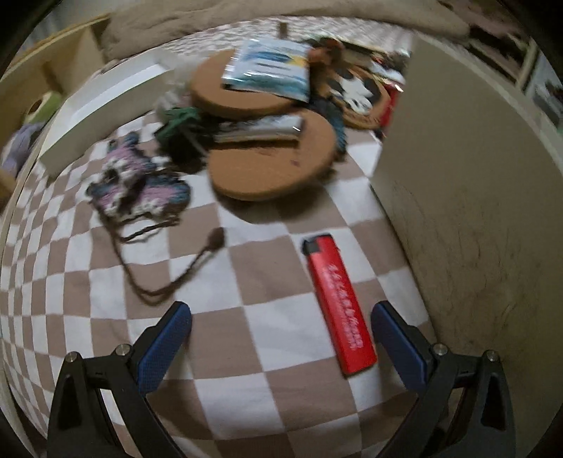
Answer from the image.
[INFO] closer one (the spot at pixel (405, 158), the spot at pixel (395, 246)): spot at pixel (405, 158)
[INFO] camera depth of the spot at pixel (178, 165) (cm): 17.1
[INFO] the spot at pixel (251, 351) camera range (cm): 10.4
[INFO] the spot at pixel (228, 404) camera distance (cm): 8.9
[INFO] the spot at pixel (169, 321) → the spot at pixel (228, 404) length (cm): 5.5
